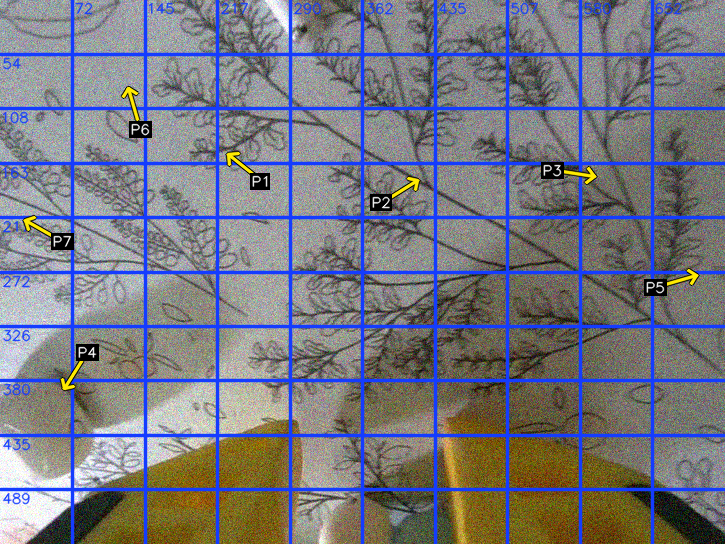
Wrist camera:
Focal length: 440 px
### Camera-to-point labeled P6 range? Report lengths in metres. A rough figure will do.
0.08 metres

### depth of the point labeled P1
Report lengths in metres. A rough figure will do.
0.08 metres

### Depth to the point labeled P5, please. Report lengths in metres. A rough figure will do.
0.08 metres

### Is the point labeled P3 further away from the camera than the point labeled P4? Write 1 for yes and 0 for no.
0

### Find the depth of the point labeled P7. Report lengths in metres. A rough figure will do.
0.09 metres

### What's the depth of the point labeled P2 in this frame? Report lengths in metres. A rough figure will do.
0.08 metres

